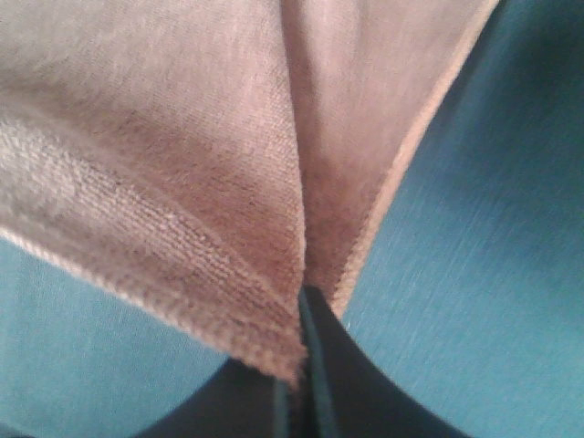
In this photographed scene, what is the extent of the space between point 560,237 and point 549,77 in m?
0.078

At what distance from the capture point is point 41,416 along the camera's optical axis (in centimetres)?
32.8

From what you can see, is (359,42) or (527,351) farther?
(527,351)

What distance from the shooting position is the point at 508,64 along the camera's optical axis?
20.4 centimetres

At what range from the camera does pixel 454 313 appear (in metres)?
0.248

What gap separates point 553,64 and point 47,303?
0.309 metres

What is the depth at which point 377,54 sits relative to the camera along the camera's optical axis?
0.210 m

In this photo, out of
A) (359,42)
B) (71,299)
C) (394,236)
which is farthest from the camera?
(71,299)

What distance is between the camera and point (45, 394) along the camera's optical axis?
32.0 cm

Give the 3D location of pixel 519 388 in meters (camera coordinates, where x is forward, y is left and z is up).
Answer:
(0.256, -0.127, -0.103)

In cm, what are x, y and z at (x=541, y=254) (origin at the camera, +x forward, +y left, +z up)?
(23.0, -12.4, -2.6)

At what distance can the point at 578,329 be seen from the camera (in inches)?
9.44

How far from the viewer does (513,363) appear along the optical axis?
25.2 cm

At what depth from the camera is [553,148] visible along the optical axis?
213 mm

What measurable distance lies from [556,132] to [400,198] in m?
0.075

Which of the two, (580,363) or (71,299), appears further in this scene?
(71,299)

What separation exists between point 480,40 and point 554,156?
0.210 feet

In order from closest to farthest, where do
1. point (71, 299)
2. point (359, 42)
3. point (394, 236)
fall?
1. point (359, 42)
2. point (394, 236)
3. point (71, 299)

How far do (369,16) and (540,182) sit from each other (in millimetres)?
112

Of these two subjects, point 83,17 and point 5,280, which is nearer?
point 83,17

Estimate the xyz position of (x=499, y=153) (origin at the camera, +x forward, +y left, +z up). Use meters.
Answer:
(0.217, -0.098, 0.023)

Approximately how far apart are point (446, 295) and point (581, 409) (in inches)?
4.00

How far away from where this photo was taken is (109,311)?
0.937 ft
